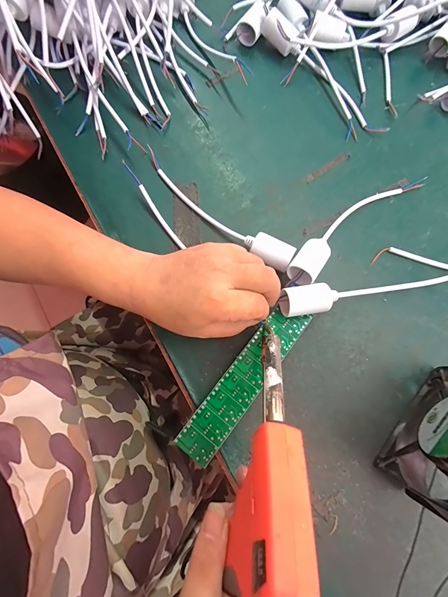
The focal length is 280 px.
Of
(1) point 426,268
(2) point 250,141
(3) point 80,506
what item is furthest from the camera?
(2) point 250,141

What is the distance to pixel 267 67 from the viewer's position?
0.379m

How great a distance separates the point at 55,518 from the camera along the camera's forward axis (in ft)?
0.493

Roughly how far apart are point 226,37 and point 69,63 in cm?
20.3

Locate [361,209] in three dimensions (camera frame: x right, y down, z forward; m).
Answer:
(0.157, -0.103, 0.325)

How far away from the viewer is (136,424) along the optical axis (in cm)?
29.5

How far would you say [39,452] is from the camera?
0.165 metres

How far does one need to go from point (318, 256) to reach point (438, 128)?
0.861 ft

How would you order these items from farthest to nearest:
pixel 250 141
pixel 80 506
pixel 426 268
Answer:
pixel 250 141
pixel 426 268
pixel 80 506

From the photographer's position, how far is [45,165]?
761mm

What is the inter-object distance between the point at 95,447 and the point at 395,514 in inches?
10.96

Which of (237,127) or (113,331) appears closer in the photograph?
(237,127)

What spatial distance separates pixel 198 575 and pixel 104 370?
8.30 inches

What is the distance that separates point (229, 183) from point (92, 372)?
26.4cm

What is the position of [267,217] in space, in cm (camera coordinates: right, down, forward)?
(4.9, -9.2, 32.4)

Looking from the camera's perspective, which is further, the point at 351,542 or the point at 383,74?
the point at 383,74

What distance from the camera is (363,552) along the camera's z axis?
252 mm

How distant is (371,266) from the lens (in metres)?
0.315

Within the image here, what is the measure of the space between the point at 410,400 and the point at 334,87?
381 millimetres

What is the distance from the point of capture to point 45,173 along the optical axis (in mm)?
773

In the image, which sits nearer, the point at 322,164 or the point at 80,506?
the point at 80,506

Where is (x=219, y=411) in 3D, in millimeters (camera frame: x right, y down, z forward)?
(-4, 104, 260)

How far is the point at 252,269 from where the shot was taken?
9.24 inches
